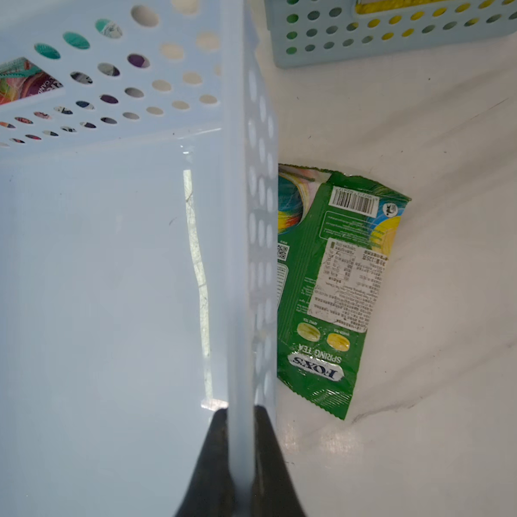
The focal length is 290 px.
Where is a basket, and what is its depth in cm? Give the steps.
Pixel: (319, 31)
Edge pixels: (270, 34), (509, 34)
Size in the image = 509 - 270 = 239 px
Actual size ≈ 19.1 cm
Distance from the camera = focal length · actual size / size in the image = 290 · 19.1 / 239 = 23.2 cm
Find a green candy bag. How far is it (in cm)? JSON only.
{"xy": [339, 214], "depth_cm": 22.6}
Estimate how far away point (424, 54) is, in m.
0.241
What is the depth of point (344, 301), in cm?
22.2
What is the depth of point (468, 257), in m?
0.226
